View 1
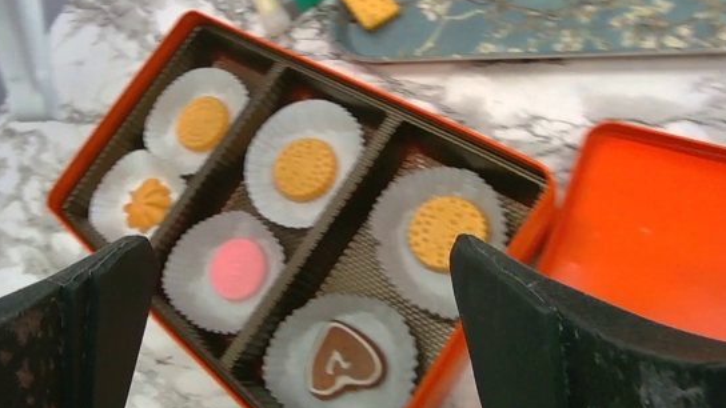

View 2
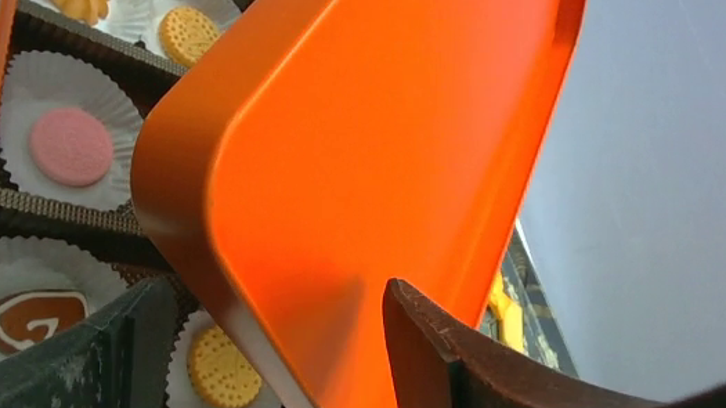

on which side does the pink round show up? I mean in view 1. left
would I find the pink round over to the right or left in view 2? left
